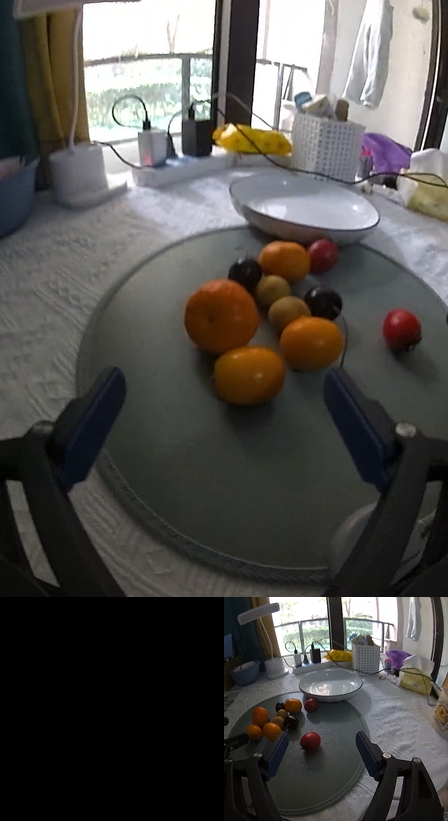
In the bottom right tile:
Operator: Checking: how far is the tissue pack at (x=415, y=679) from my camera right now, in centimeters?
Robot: 26.5 cm.
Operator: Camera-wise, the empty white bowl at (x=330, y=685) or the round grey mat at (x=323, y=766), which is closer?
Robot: The round grey mat.
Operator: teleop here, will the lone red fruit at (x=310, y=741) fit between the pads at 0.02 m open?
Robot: No.
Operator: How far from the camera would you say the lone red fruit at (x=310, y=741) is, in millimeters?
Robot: 162 mm.
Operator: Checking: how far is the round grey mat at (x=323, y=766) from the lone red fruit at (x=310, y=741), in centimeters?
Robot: 4.4 cm.
